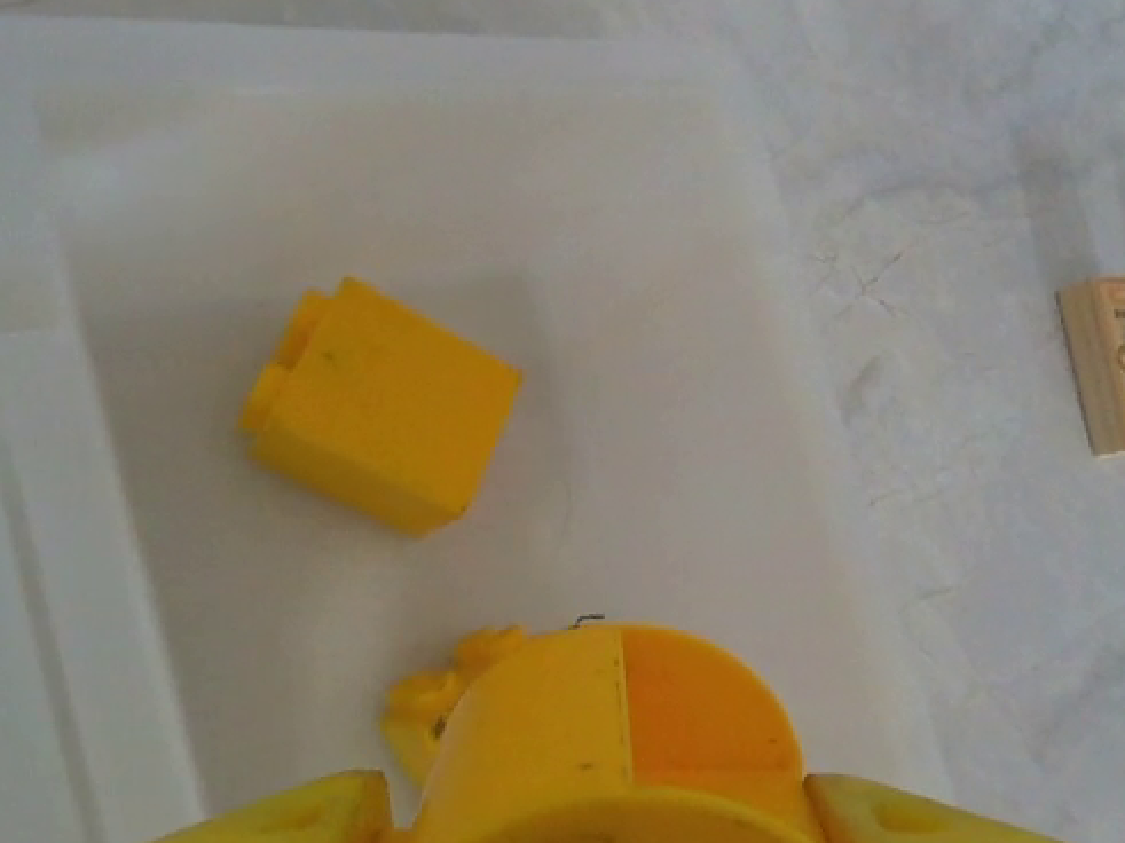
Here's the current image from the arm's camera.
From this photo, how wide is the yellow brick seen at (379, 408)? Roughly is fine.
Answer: 4 cm
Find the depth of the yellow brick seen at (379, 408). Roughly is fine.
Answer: 16 cm
